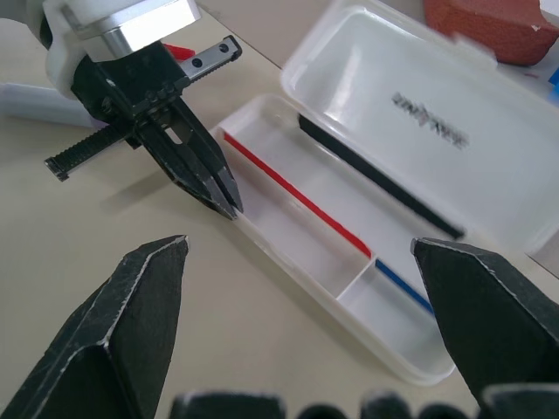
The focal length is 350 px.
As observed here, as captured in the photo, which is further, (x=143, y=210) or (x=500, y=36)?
(x=500, y=36)

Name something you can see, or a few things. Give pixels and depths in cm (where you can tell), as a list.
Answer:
- thin red pen (293,193): 22.4 cm
- red marker (176,52)
- thin blue pen (402,283): 19.2 cm
- pencil case (410,167)

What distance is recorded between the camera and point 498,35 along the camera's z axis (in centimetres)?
33.4

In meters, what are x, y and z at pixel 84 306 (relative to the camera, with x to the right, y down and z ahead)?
(-0.035, 0.018, 0.063)

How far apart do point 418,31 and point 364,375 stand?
0.217m

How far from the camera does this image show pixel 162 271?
80 mm

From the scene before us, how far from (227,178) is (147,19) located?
95 mm

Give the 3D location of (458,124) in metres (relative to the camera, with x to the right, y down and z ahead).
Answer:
(0.121, -0.057, 0.228)

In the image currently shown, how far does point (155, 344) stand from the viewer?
0.242 ft

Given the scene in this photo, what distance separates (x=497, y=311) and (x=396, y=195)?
174mm

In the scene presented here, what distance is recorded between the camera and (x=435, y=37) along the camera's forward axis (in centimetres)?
22.5

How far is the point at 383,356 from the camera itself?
0.569ft

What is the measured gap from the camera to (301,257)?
0.655ft

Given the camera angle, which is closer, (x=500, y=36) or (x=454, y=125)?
(x=454, y=125)

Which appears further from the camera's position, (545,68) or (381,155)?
(545,68)

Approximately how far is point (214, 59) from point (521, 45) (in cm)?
32.1

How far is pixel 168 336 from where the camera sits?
0.083m

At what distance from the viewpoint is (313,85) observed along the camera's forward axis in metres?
0.262
